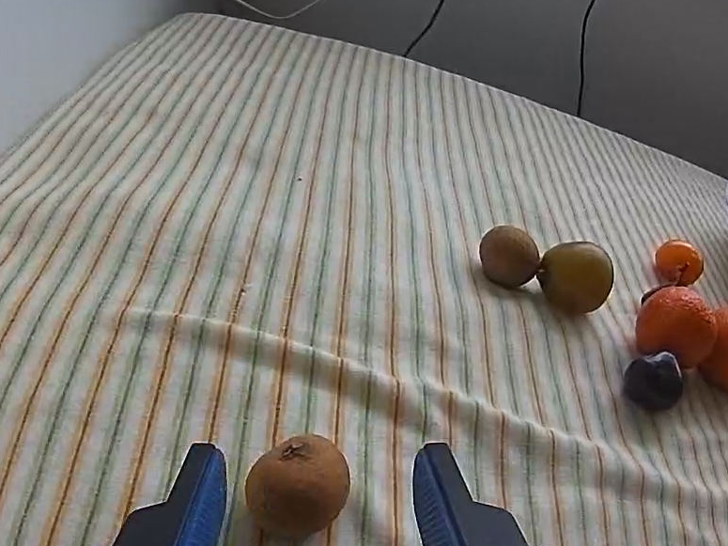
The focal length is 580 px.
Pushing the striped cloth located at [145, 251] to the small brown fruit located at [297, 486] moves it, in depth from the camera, closer
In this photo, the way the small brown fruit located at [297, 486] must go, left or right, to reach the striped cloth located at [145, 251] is left.
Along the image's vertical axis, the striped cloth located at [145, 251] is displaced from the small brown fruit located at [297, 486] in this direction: up.
